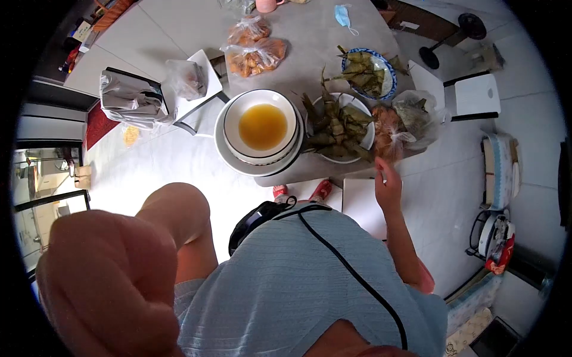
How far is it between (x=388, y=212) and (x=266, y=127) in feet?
1.23

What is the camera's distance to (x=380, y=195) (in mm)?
396

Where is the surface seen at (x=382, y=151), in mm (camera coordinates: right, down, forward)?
(305, -111, 575)

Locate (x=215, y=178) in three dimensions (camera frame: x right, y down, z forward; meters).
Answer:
(-0.629, -0.047, 1.413)

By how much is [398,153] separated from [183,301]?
2.345 ft

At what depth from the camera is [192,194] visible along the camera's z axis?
0.21 meters

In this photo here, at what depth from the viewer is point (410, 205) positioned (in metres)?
1.47

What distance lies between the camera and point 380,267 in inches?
9.62

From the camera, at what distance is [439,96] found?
1081 millimetres

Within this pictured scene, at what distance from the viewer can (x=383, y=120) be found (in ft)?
1.86

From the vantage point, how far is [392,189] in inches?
15.21

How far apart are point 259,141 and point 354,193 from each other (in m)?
0.69

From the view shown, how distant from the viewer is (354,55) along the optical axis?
53.5 cm

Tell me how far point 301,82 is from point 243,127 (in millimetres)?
295

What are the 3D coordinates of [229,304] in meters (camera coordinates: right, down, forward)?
(-0.072, 0.135, 0.166)

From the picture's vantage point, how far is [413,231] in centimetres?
149.0
